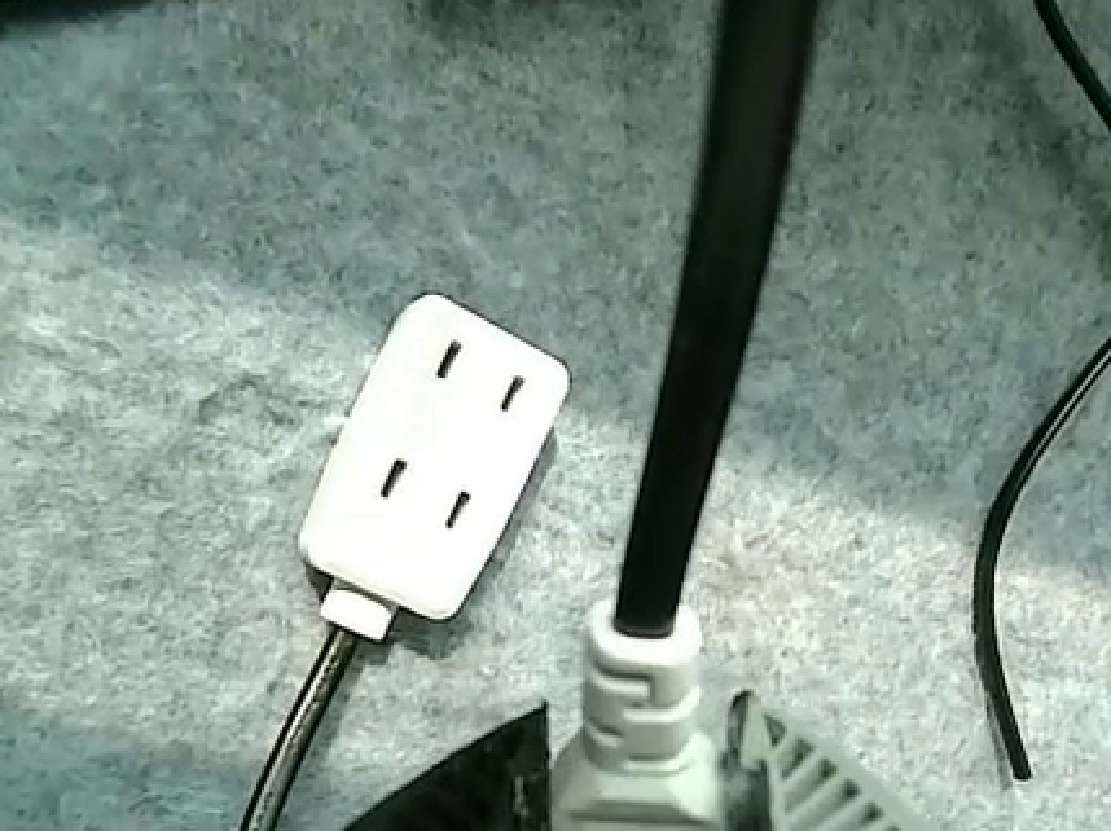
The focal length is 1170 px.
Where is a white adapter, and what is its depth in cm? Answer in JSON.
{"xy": [444, 438], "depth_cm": 19.6}
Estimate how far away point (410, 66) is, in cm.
20.2
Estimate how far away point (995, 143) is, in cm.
24.6
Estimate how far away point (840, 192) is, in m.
0.234
